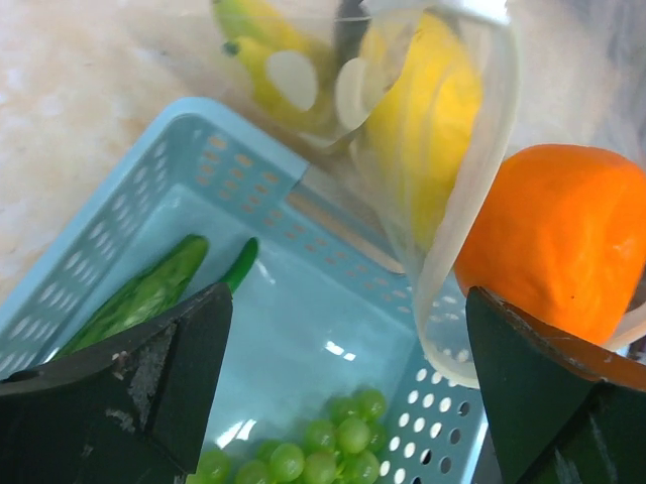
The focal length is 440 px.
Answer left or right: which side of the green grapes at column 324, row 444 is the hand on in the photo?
right
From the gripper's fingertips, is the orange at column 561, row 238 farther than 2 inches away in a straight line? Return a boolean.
True
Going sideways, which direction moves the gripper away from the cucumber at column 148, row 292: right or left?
right
